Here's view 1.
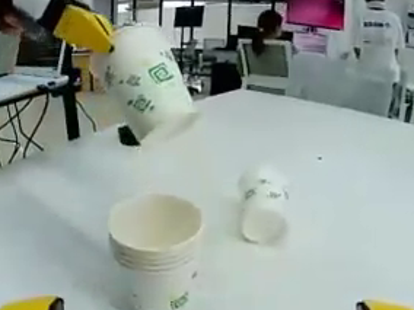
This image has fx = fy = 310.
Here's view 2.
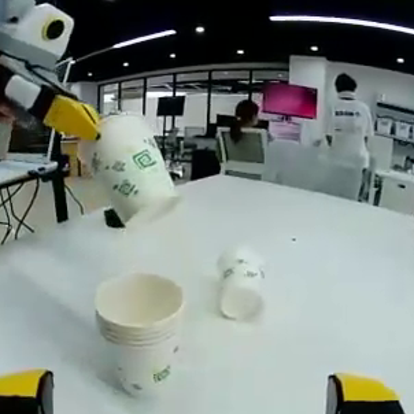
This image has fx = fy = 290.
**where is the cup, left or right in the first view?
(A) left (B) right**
(A) left

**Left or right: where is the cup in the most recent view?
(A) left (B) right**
(A) left

